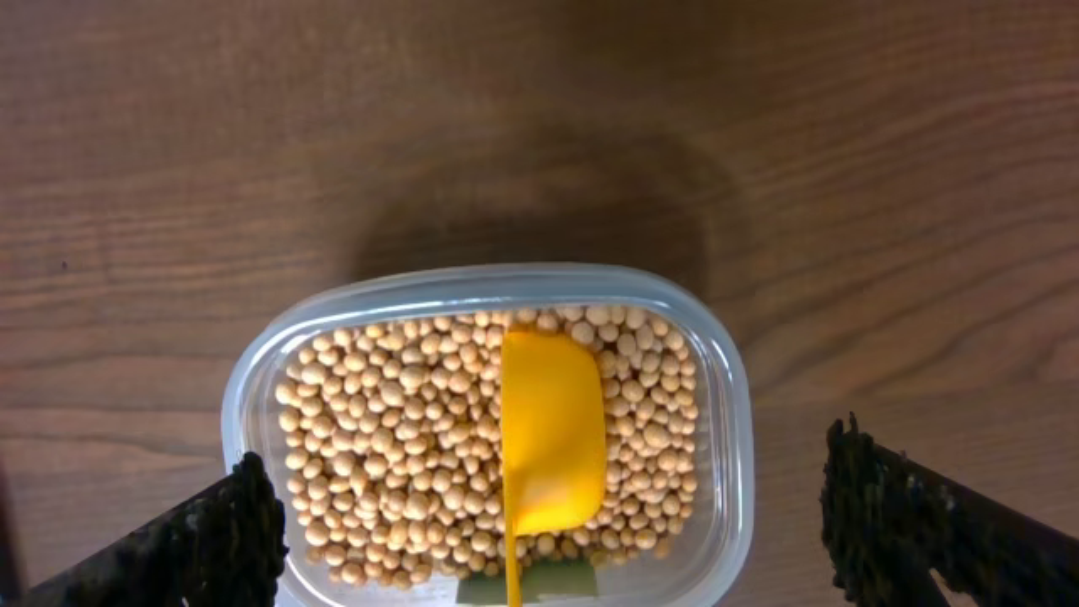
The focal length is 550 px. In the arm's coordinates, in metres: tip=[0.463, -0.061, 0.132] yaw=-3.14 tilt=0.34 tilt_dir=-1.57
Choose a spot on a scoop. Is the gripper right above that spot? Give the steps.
Scoop: pixel (552, 395)
Going straight down, the gripper lands at: (535, 396)
Offset right in the image ≈ 0.005 m
Offset up in the image ≈ 0.000 m
Image right, in the arm's axes = (cos(yaw), sin(yaw)) = (cos(-3.14), sin(-3.14)) = (-1.000, -0.002)
Image up, in the arm's axes = (-sin(yaw), cos(yaw)) = (0.002, -1.000)
Move = offset right × image right + offset up × image up = 0.005 × (-1.000, -0.002) + 0.000 × (0.002, -1.000) = (-0.005, 0.000) m
New position = tip + move = (0.463, -0.061) + (-0.005, 0.000) = (0.458, -0.061) m
Distance to move = √((-0.005)² + 0.000²) = 0.005 m
Lined up (within 0.02 m)? 0.005 < 0.02, so yes
